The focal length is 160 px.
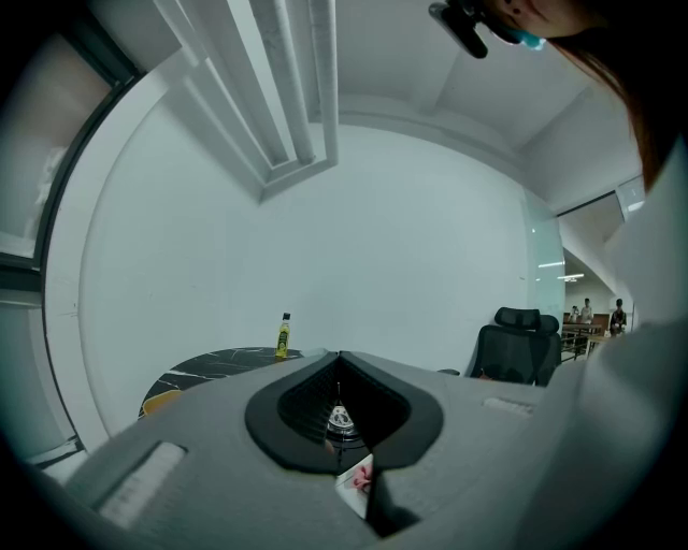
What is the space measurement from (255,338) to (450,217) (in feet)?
5.636

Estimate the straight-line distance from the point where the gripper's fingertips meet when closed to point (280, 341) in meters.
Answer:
0.714

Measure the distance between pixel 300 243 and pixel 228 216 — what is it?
49.6cm

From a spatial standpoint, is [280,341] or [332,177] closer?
[280,341]

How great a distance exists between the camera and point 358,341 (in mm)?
1019

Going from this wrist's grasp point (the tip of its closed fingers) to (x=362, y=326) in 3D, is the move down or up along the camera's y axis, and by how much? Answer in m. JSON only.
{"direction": "down", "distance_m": 0.293}

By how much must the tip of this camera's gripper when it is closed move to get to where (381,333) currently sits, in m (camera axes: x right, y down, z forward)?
(0.256, 0.347, 0.911)

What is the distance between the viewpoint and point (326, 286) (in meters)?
1.061

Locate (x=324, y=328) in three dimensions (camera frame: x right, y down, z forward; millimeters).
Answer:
(-111, 362, 1033)

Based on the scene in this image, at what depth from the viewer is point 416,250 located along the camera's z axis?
107.1cm

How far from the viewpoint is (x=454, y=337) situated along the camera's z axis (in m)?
1.006

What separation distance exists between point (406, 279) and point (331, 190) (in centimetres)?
84.0

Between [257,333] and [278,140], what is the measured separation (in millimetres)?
1423

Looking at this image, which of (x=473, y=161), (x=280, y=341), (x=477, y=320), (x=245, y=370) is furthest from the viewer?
(x=473, y=161)

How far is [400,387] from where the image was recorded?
0.207ft

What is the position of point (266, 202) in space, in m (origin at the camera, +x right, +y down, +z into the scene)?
(-0.581, -0.549, 1.139)

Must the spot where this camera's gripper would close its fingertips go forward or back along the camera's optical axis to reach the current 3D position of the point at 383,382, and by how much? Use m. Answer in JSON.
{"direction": "back", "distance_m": 0.043}

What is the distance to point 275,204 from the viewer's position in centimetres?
113.4

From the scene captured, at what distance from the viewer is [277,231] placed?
43.69 inches

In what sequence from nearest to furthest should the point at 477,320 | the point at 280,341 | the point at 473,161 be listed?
the point at 280,341 → the point at 477,320 → the point at 473,161

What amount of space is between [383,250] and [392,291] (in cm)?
28.2

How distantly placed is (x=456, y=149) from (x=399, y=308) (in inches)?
65.15

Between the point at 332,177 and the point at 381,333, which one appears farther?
the point at 332,177

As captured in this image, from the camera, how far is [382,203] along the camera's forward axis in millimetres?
1110

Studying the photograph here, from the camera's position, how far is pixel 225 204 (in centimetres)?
79.9

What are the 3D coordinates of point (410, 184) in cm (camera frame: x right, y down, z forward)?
(53.9, -69.8, 112.5)
